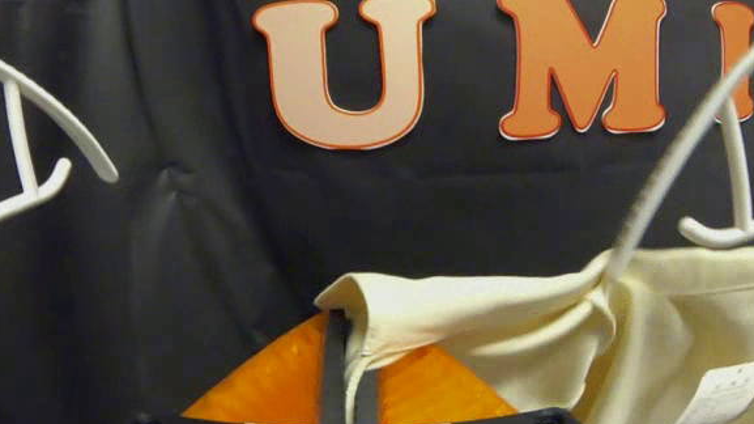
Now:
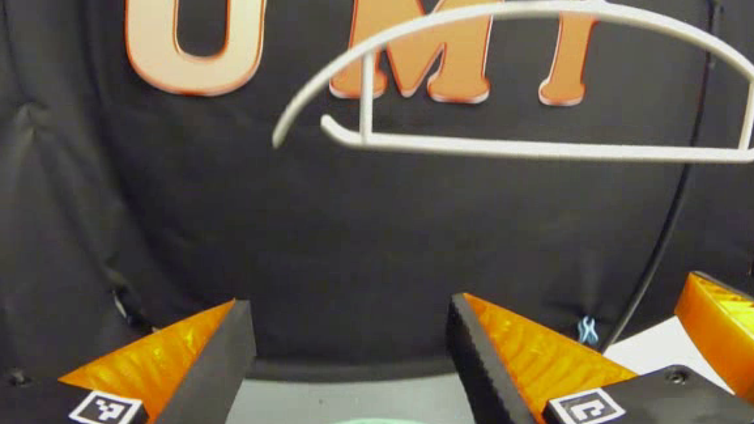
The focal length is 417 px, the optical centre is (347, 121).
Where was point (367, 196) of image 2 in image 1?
[547, 250]
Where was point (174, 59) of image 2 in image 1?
[328, 113]
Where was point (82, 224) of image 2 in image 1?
[226, 288]
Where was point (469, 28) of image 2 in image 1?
[637, 50]
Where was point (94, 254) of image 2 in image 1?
[238, 319]
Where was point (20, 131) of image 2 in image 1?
[161, 195]
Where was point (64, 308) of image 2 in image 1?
[199, 374]
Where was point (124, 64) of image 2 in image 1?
[272, 122]
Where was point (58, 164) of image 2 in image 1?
[200, 226]
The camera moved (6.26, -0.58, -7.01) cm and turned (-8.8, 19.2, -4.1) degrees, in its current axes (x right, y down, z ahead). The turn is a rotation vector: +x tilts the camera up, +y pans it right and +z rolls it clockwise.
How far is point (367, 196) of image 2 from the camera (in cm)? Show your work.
Same point in image 1: (547, 250)
Lens distortion: too large to triangulate
Depth by eye ≈ 88.0 cm
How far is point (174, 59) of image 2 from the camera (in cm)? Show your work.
Same point in image 1: (328, 113)
Lens distortion: too large to triangulate
Depth by eye ≈ 76.3 cm
